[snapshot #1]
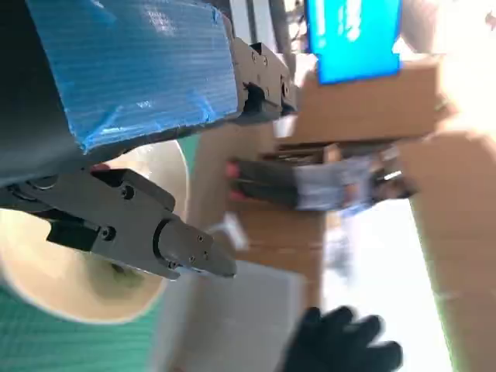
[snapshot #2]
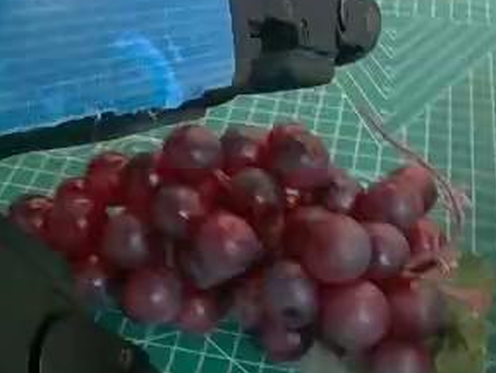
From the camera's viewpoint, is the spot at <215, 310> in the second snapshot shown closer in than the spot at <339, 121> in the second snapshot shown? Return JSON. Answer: {"answer": true}
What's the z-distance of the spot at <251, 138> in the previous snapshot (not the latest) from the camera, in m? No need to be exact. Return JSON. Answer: {"answer_m": 3.4}
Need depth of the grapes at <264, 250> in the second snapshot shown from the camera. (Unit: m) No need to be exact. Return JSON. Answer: {"answer_m": 0.2}
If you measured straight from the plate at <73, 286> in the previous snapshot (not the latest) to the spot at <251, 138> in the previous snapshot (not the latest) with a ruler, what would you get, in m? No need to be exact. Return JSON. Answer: {"answer_m": 3.1}
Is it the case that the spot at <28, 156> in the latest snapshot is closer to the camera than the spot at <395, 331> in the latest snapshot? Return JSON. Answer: {"answer": false}
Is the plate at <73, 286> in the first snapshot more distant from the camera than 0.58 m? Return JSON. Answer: {"answer": false}
